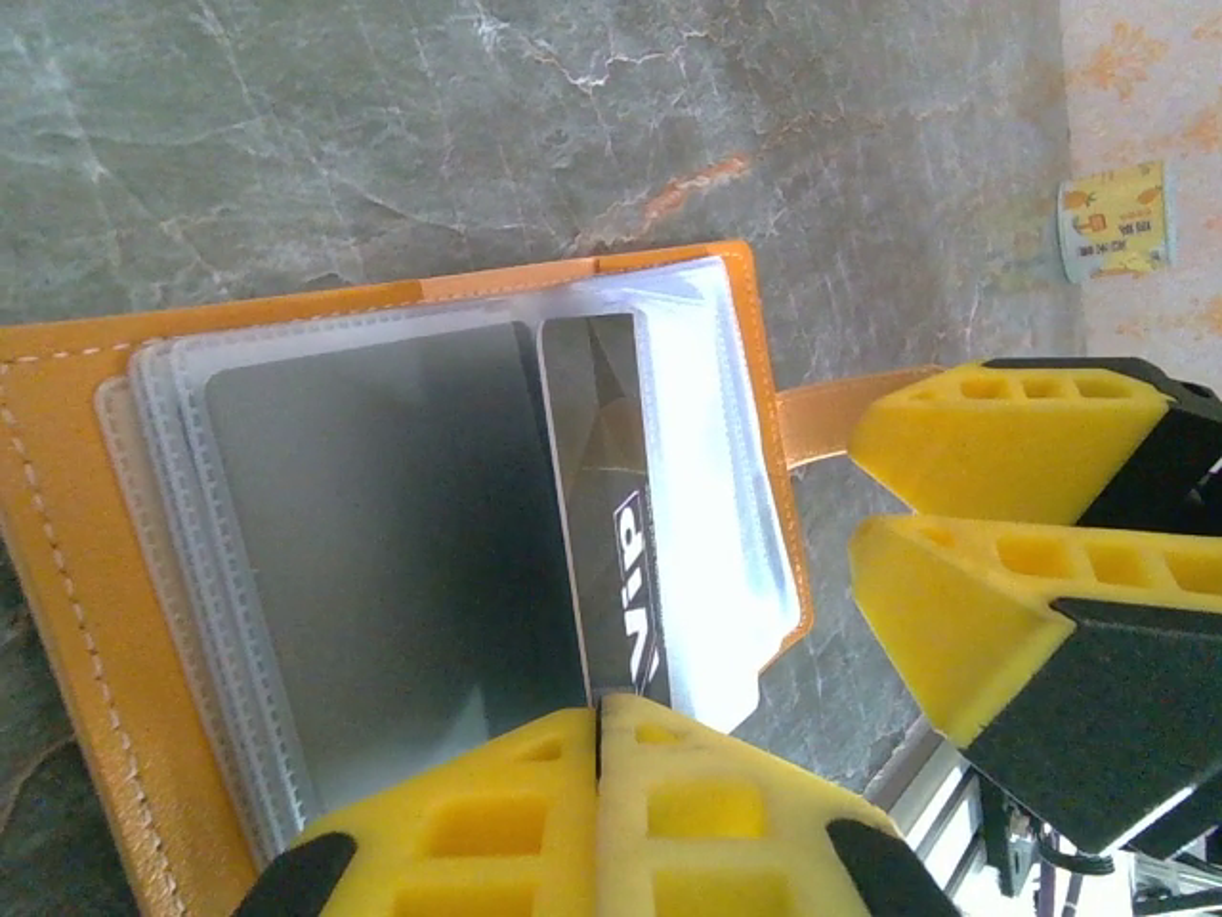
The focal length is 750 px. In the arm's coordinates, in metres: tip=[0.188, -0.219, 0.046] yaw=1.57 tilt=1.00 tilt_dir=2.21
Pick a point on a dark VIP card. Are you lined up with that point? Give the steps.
Dark VIP card: at (617, 610)
Where the gripper would land, going straight down: (466, 705)
Gap right in the picture ≈ 0.020 m
Gap up in the picture ≈ 0.013 m
Picture right, in the arm's axes = (cos(yaw), sin(yaw)) = (cos(1.57), sin(1.57)) = (0.001, 1.000)
Picture up, in the arm's axes = (-sin(yaw), cos(yaw)) = (-1.000, 0.001)
Move = gap right × picture right + gap up × picture up = 0.020 × (0.001, 1.000) + 0.013 × (-1.000, 0.001) = (-0.013, 0.020) m
Goal = tip + move = (0.188, -0.219) + (-0.013, 0.020) = (0.175, -0.199) m
Length of the move = √((-0.013)² + 0.020²) = 0.024 m
Lined up (within 0.02 m)? 0.024 ≥ 0.02, so no
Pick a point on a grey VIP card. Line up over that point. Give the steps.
Grey VIP card: at (388, 467)
Where the gripper would land, going straight down: (466, 705)
Gap right in the picture ≈ -0.014 m
Gap up in the picture ≈ 0.035 m
Picture right, in the arm's axes = (cos(yaw), sin(yaw)) = (cos(1.57), sin(1.57)) = (0.001, 1.000)
Picture up, in the arm's axes = (-sin(yaw), cos(yaw)) = (-1.000, 0.001)
Move = gap right × picture right + gap up × picture up = -0.014 × (0.001, 1.000) + 0.035 × (-1.000, 0.001) = (-0.035, -0.014) m
Goal = tip + move = (0.188, -0.219) + (-0.035, -0.014) = (0.153, -0.233) m
Length of the move = √((-0.035)² + (-0.014)²) = 0.038 m
Lined up before moving (within 0.02 m)? 0.038 ≥ 0.02, so no
